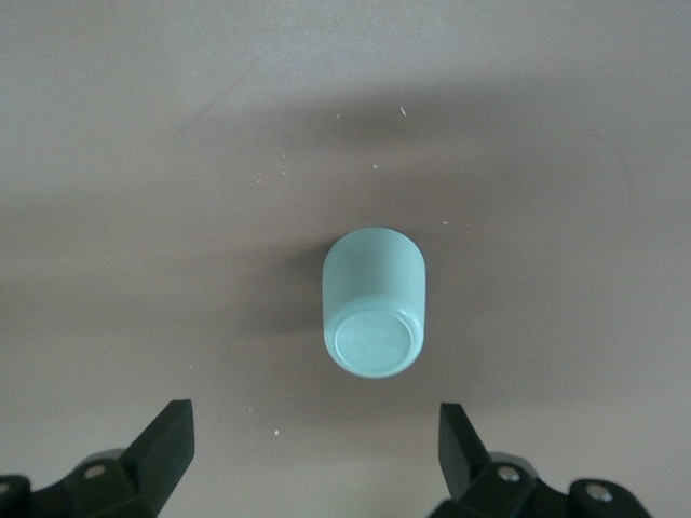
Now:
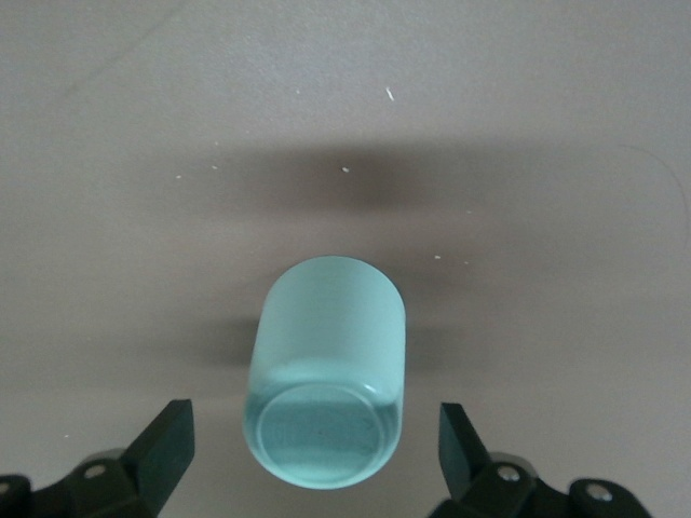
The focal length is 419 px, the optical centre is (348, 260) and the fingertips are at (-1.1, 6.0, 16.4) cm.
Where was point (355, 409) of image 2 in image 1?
[394, 325]
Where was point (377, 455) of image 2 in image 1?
[409, 354]
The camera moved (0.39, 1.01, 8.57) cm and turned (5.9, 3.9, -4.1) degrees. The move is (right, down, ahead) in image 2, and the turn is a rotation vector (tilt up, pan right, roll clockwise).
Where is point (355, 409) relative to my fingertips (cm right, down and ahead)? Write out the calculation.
In image 1: (394, 325)
Lens distortion: small
With the camera's turn undone = (394, 325) rotated by (-5.9, -3.9, 4.1) degrees = (360, 372)
Parallax in y = 372 - 409 = -37 px
Pixels from centre = 372 - 260 = 112 px
Depth = (focal length * move down - pixels from centre * move ahead) / parallax = (419 * 1.01 - 112 * 8.57) / (-37) = (423.19 - 959.84) / (-37) = -536.65 / (-37) = 14.5 cm
Right of the camera = (x - centre x) * depth / focal length = (355 - 348) * 14.5 / 419 = 0.2 cm
Down from the camera = (y - centre y) * depth / focal length = (409 - 260) * 14.5 / 419 = 5.2 cm
Offset = (right, down, depth) - fingertips = (0.2, 5.2, 14.5) - (-1.1, 6.0, 16.4) = (1.3, -0.8, -1.9) cm
Would the fingertips close on that exact spot? maybe
